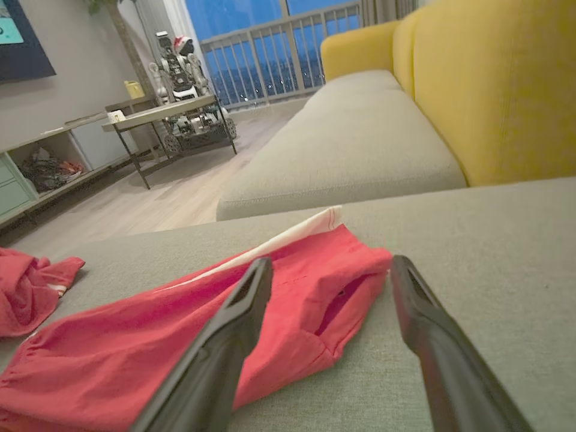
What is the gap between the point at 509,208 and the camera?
0.992 feet

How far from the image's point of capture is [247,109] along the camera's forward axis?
11.638 feet

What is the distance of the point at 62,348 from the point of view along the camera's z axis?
0.773 ft

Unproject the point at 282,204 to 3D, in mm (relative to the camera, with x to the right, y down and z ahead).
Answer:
(-10, -24, 623)

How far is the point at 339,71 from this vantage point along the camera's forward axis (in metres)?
2.304

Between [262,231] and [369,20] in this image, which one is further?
[369,20]

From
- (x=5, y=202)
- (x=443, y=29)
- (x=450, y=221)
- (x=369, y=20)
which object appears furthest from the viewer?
(x=369, y=20)

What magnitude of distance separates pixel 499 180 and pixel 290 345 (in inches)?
18.12

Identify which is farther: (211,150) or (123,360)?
(211,150)

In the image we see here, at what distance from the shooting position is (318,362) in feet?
0.607

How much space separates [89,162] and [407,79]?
2.160m

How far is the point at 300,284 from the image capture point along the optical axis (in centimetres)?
23.7

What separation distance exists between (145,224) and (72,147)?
1.133m

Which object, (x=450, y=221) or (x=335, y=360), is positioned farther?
(x=450, y=221)

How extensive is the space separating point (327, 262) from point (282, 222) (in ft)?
0.521

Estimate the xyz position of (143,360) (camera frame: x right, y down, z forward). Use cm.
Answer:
(-9.1, 9.2, 20.0)

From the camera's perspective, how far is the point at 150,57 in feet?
10.058

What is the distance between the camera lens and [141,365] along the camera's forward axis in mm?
198

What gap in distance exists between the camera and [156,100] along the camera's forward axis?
2871 millimetres

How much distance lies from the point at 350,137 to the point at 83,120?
2.246 metres

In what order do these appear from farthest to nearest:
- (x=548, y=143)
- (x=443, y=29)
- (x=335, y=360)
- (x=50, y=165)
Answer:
(x=50, y=165)
(x=443, y=29)
(x=548, y=143)
(x=335, y=360)

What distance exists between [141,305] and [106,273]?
20.5 cm

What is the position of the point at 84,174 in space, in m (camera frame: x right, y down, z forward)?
(-1.405, -0.287, 2.228)
